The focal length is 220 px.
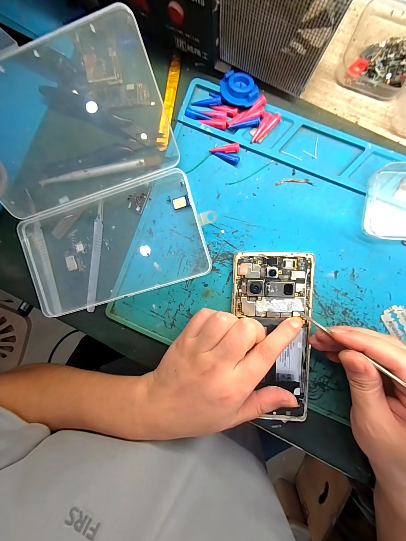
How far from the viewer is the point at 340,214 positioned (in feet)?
0.668

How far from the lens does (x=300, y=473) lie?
951 mm

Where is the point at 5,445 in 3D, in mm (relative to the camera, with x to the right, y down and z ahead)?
(-165, 146, 183)

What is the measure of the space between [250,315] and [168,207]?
5.23 inches

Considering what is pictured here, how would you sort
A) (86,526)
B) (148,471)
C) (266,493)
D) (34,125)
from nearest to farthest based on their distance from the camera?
(86,526) < (148,471) < (34,125) < (266,493)

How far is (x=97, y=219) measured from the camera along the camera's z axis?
223 mm

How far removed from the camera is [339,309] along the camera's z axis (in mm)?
209

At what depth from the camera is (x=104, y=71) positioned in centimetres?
20.8

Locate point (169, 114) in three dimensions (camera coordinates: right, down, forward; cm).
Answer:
(-3.2, -15.0, 21.1)

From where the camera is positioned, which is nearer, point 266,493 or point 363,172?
point 363,172

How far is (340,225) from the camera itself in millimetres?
204

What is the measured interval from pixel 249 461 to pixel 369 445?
0.539ft

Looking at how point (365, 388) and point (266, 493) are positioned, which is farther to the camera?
point (266, 493)

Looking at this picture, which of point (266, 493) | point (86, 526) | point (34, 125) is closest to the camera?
point (86, 526)

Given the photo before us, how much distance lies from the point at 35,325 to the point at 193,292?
1147 mm

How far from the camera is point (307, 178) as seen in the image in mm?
202

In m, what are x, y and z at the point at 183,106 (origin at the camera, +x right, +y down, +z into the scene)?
(-0.018, -0.152, 0.203)

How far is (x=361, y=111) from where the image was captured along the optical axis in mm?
198

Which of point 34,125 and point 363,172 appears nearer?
point 363,172

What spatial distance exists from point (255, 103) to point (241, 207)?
8.8 cm

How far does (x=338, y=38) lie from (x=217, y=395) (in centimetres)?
32.6

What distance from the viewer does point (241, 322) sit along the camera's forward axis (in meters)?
0.179

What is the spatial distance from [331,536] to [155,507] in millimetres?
1035
